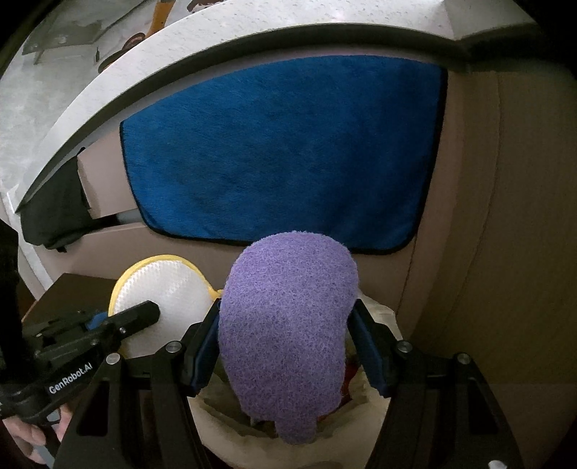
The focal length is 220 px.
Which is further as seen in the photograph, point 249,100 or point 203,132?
point 203,132

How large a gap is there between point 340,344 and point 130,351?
0.147 metres

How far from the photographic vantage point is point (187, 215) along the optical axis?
0.256m

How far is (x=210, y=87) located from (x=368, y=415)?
32.6 cm

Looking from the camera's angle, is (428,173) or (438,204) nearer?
(428,173)

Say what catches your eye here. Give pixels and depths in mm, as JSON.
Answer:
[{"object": "purple sponge", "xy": [288, 331], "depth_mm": 84}]

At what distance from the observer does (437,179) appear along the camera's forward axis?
195 millimetres

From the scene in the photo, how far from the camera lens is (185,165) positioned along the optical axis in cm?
22.0

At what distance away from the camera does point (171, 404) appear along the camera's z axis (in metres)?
0.046

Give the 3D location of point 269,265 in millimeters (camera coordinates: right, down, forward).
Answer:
(-8, 10, 101)

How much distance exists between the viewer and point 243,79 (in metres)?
0.165

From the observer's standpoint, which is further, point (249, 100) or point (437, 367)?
point (249, 100)

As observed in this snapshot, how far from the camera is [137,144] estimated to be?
207mm

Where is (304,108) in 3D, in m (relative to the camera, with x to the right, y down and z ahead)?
(0.015, -0.123, 0.175)

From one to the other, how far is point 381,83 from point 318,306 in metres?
0.196

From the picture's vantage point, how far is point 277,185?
0.726 ft

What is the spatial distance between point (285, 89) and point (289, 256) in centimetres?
16.0

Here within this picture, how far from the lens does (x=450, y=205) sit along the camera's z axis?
0.208 metres
